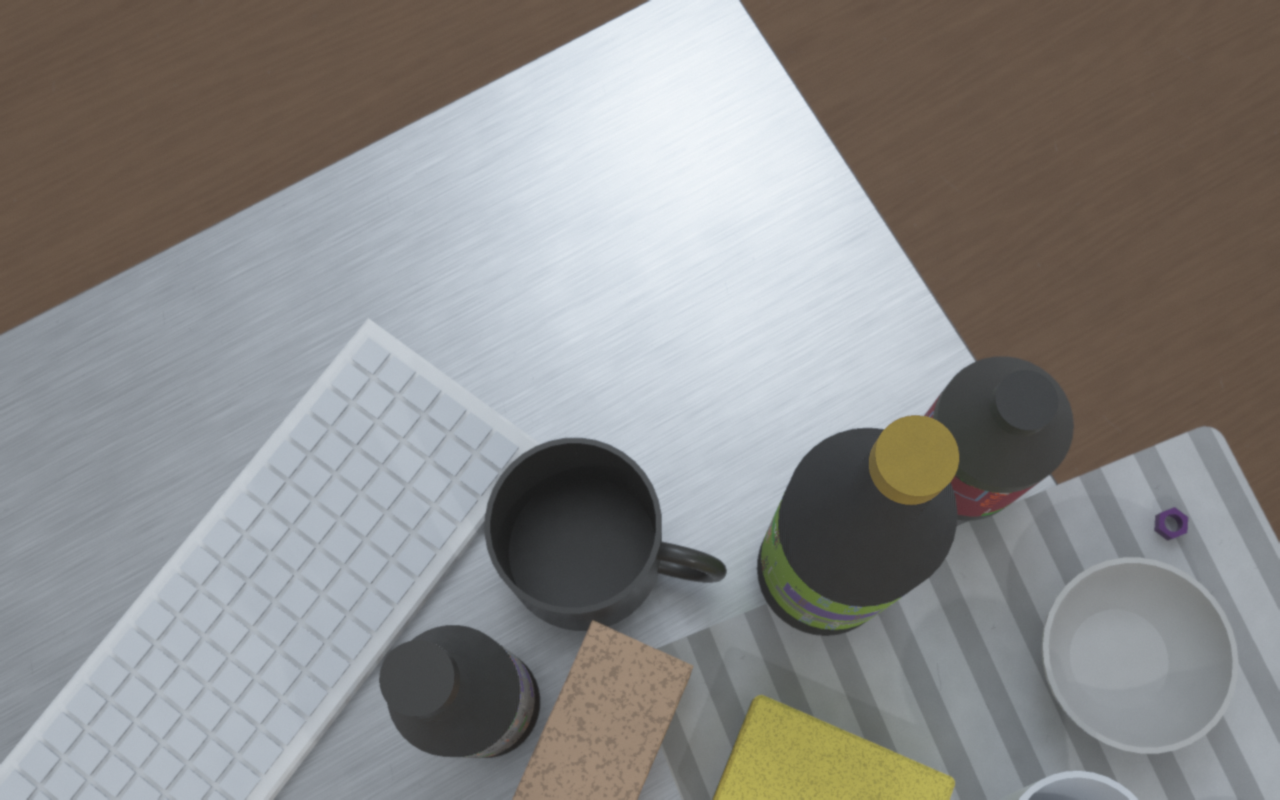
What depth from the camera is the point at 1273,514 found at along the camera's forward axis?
167.6 cm

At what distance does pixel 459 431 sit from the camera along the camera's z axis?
80.0 cm

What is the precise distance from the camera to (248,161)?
5.947 feet

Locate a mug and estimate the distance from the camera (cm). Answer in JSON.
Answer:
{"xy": [583, 534], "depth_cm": 79.7}

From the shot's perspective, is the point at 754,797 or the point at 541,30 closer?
the point at 754,797

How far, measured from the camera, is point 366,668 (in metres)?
0.77

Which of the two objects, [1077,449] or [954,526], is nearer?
[954,526]

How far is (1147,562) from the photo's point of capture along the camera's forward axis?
2.468 feet

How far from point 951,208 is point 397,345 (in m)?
1.13

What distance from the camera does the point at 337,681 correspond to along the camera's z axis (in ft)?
2.52

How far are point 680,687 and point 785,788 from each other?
0.311 ft

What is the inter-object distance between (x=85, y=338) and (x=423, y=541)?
9.65 inches

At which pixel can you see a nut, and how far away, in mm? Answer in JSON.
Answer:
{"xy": [1179, 520], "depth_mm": 793}

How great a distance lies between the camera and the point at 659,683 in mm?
689

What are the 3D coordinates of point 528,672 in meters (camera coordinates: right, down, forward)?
(-0.060, 0.146, 0.747)

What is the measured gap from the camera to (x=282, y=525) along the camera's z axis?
0.79 meters

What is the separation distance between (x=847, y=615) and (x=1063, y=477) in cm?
109.5

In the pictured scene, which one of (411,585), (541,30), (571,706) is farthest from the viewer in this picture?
(541,30)

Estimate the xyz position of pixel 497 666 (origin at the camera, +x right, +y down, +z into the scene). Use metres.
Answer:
(-0.065, 0.121, 0.633)
